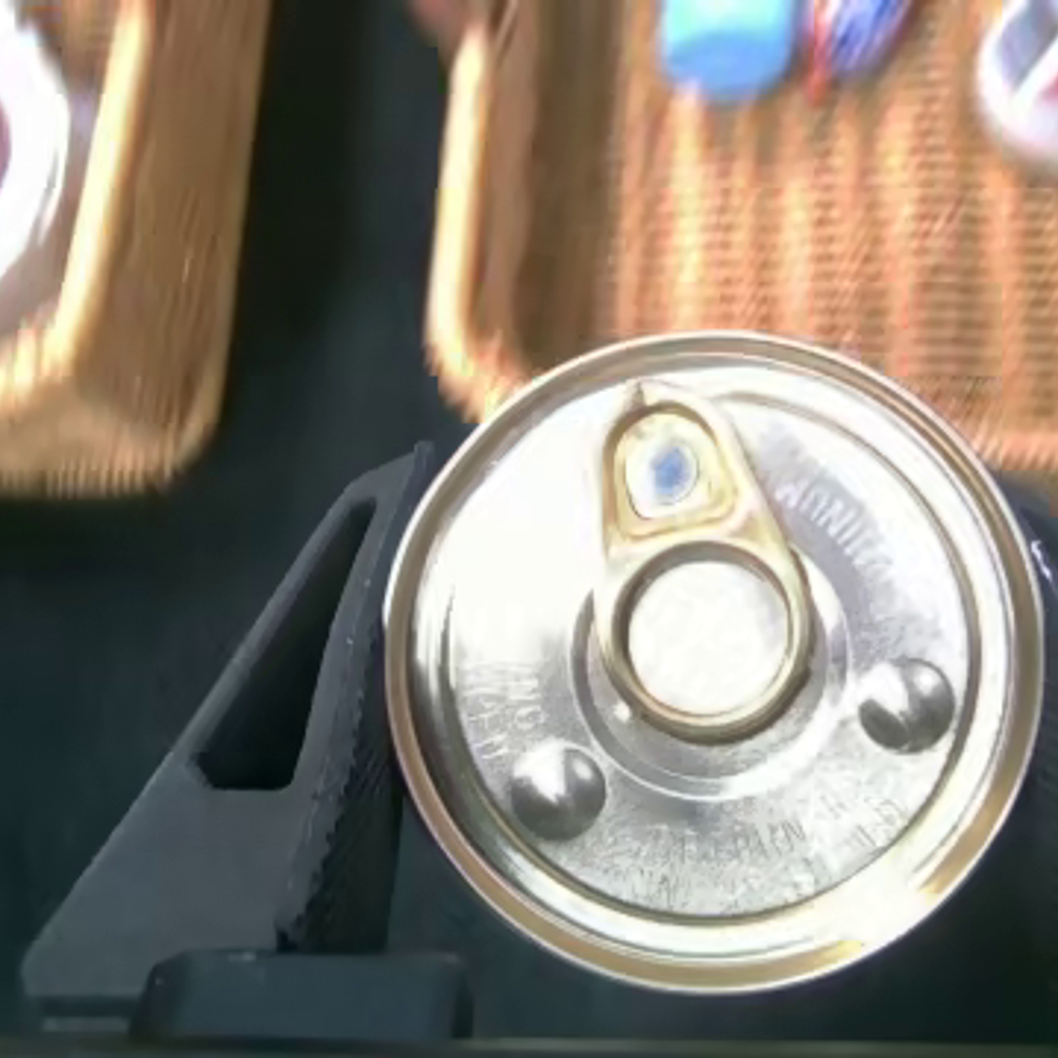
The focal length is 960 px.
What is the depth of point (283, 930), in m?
0.073
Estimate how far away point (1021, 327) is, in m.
0.259
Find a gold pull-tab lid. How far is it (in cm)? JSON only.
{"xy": [689, 515], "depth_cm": 10.1}
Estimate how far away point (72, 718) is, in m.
0.245
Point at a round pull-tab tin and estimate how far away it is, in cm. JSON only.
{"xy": [715, 621], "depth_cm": 9.9}
